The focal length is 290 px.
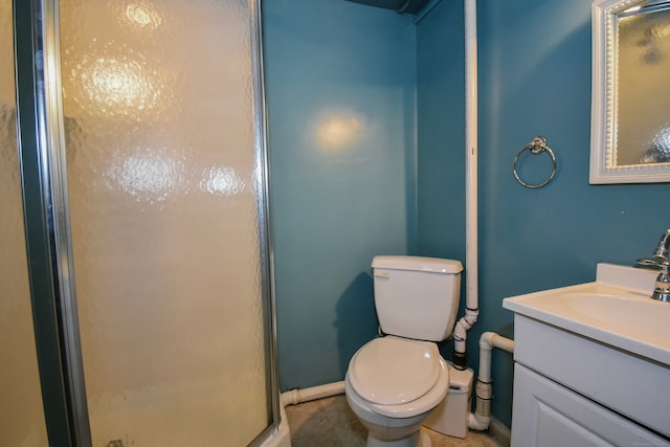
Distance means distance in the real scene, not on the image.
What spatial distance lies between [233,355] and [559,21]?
1693mm

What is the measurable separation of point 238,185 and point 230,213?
0.11 metres

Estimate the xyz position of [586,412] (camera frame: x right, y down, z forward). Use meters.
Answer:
(0.57, 0.43, 0.65)

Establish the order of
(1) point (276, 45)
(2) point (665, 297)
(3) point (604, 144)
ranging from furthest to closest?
(1) point (276, 45) > (3) point (604, 144) > (2) point (665, 297)

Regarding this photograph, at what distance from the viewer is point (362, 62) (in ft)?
5.46

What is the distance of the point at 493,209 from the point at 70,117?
1540 millimetres

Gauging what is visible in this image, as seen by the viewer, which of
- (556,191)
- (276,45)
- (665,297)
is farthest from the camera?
(276,45)

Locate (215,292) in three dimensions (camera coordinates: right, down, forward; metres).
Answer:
(-0.43, 0.25, 1.04)

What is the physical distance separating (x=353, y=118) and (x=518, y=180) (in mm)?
913

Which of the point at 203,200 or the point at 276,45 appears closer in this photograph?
the point at 203,200

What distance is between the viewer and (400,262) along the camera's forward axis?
1.41 metres

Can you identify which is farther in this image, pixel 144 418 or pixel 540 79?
pixel 540 79

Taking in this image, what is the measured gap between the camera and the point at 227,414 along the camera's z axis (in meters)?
1.06

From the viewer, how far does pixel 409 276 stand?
139 cm

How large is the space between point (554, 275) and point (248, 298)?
1.17m

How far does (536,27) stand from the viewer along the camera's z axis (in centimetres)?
110

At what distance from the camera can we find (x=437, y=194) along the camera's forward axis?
1.64 meters

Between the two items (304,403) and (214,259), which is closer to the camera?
(214,259)

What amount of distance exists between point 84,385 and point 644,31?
1801 mm

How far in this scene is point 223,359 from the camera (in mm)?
1061

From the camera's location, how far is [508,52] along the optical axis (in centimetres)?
121

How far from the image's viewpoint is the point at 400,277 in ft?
4.62

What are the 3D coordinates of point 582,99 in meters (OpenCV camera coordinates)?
(0.84, -0.42, 0.97)
